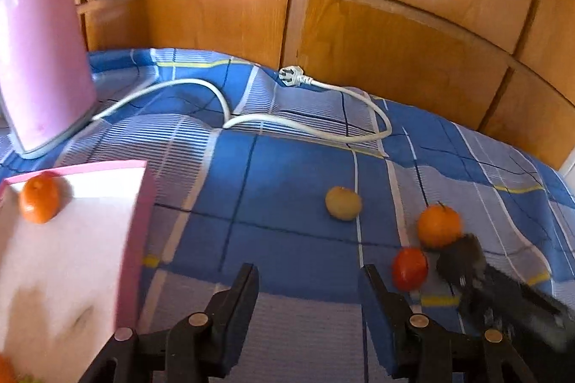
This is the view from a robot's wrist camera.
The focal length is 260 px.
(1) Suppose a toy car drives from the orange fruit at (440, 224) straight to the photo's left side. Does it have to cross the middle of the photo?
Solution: Yes.
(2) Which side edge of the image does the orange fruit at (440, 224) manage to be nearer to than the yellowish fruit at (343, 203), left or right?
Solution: Right.
